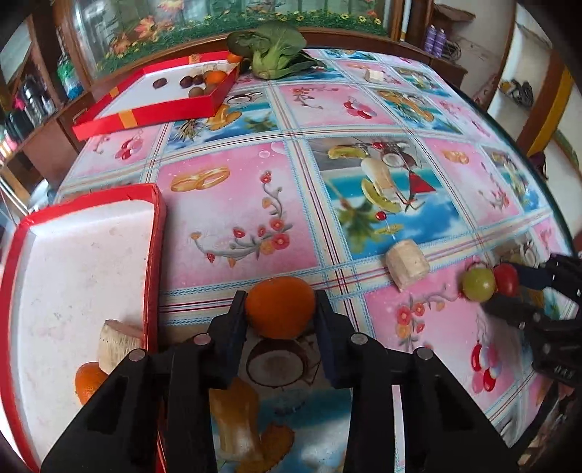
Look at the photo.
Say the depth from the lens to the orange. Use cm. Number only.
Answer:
9.9
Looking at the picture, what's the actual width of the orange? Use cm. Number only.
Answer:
3.3
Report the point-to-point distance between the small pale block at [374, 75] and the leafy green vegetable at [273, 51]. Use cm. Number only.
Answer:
17.3
